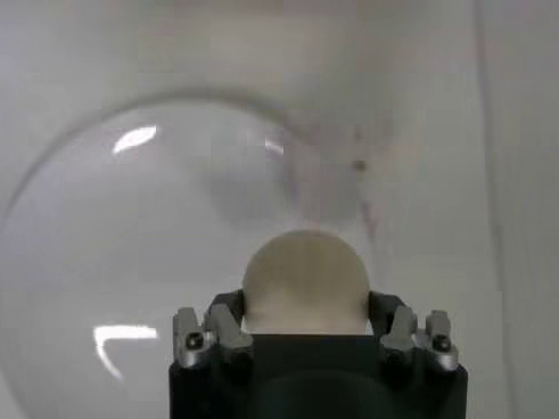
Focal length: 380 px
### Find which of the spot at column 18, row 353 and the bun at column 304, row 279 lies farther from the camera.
the spot at column 18, row 353

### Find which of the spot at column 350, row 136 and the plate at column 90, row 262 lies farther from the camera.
the spot at column 350, row 136

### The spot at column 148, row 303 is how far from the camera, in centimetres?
32.0 centimetres

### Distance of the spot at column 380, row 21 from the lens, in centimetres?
37.5 centimetres

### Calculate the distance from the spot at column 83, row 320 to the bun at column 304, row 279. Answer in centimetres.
20.2 centimetres

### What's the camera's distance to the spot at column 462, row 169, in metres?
0.383 metres

